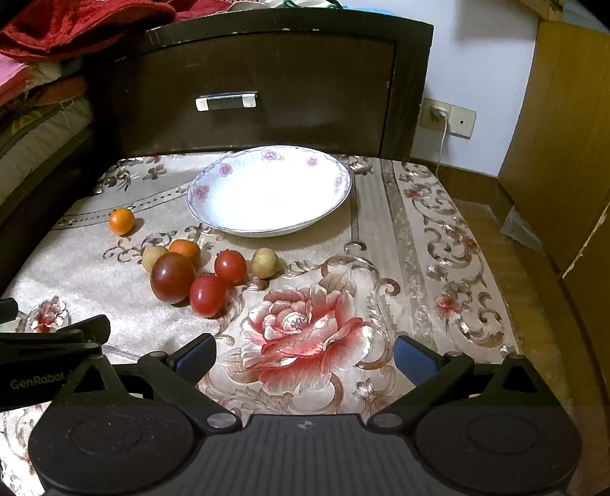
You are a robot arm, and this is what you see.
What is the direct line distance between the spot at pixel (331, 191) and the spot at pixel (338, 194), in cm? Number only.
2.4
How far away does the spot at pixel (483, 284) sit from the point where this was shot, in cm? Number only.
23.7
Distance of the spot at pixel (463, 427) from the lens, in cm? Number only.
4.7
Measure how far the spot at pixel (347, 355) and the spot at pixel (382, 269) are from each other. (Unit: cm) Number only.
9.3
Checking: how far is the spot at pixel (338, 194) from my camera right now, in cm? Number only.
28.8
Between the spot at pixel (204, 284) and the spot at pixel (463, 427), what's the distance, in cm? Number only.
20.2
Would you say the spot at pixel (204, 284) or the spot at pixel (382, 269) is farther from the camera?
spot at pixel (382, 269)
